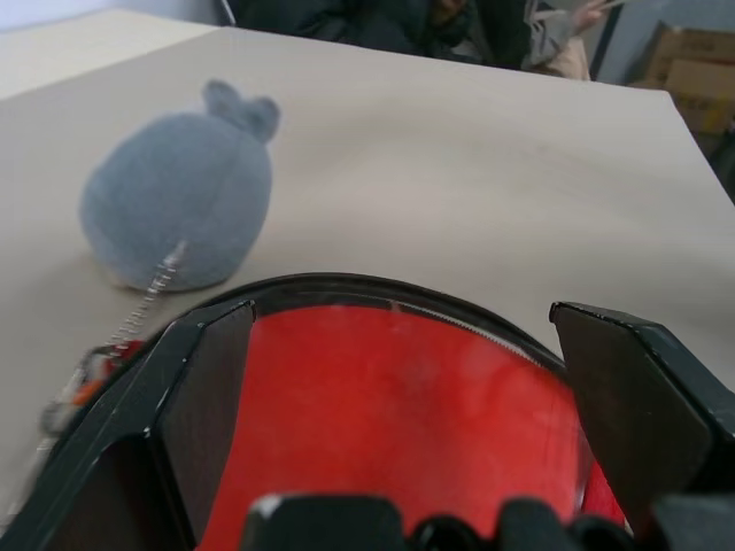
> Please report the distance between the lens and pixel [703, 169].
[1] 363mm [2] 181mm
1
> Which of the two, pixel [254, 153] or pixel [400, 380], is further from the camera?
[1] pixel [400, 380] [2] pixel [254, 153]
2
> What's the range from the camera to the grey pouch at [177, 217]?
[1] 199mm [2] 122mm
1
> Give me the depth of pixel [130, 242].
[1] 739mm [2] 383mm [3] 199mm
3
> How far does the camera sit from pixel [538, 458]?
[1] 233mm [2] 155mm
2
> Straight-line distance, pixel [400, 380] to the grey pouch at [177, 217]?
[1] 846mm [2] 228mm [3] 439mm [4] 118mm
4
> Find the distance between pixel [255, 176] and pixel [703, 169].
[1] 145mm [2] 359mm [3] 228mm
2
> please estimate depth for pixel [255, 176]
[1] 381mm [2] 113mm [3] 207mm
3
